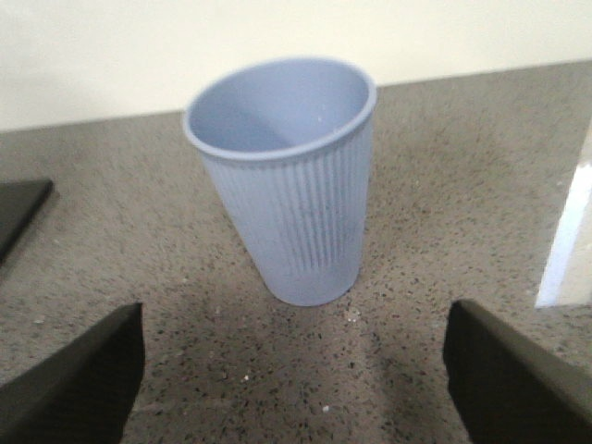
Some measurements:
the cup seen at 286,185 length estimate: 11.0 cm
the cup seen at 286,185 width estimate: 7.0 cm
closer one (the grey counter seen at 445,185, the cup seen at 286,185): The cup
